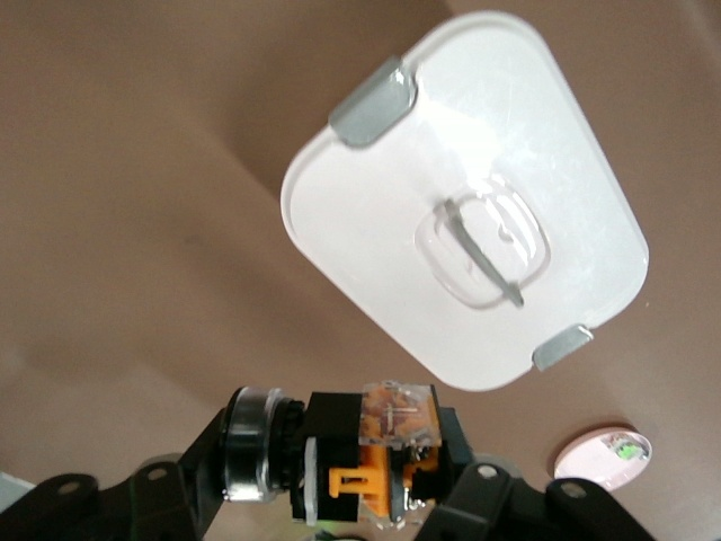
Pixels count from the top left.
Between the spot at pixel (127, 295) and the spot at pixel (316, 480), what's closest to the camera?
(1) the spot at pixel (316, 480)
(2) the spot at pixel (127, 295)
1
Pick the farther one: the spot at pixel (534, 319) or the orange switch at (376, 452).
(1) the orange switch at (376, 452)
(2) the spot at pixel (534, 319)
2
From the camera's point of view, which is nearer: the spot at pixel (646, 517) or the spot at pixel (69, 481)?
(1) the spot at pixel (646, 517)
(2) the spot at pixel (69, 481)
2
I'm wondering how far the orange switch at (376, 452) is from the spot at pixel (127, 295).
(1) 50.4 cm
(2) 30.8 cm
1
